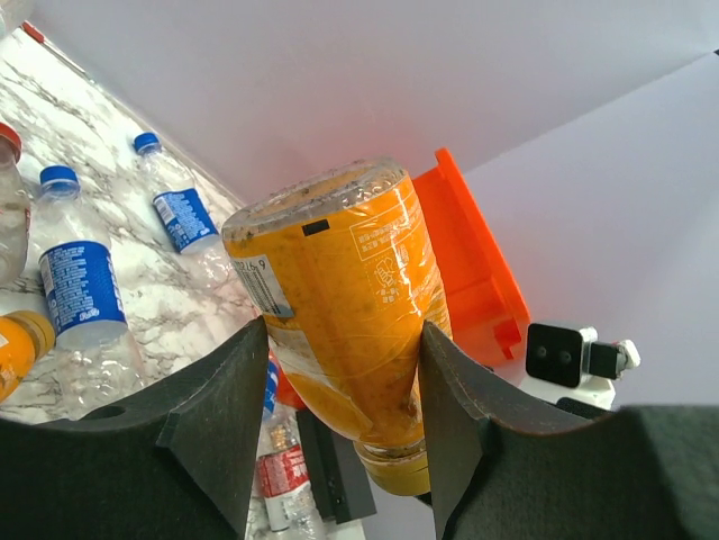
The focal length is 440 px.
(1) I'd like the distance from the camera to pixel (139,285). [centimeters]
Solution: about 49.3 centimeters
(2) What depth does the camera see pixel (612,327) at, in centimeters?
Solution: about 75.5 centimeters
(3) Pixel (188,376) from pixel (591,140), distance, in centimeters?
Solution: about 99.2 centimeters
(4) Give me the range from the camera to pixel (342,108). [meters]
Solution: about 0.742 meters
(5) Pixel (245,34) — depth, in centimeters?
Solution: about 59.6 centimeters
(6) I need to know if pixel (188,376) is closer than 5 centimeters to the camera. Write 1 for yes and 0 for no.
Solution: 0
